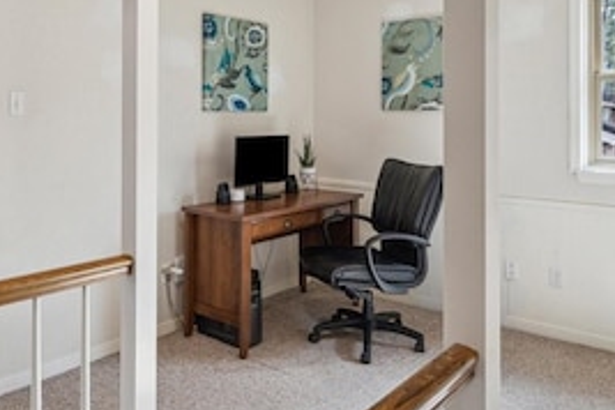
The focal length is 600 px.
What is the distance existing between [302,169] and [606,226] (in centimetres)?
184

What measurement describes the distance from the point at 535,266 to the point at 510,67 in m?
1.16

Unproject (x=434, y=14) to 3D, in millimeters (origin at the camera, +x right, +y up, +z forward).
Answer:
(816, 1270, 3919)

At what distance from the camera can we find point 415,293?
4.25 meters

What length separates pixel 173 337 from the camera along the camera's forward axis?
351cm

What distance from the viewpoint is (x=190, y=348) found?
132 inches

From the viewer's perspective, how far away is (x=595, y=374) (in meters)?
3.27

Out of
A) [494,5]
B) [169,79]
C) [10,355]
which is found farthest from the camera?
[169,79]

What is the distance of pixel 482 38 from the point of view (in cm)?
108

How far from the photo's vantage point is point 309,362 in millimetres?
3244

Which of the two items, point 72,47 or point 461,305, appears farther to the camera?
point 72,47

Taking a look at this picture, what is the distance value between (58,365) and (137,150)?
162 centimetres

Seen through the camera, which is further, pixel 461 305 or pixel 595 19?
pixel 595 19

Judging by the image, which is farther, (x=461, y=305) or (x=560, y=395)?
(x=560, y=395)

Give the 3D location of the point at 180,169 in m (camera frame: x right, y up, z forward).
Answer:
(-0.78, 0.23, 3.56)

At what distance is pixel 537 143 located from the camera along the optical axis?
12.0 feet

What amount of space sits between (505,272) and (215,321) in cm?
176

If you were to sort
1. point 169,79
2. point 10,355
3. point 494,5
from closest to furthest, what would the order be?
1. point 494,5
2. point 10,355
3. point 169,79

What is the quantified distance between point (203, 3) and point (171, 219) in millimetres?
1341

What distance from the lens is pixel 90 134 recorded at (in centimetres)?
299

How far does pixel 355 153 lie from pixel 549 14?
156cm

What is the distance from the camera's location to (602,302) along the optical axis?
11.7ft

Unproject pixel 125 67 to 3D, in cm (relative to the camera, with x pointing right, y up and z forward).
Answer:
(-60, 45, 186)
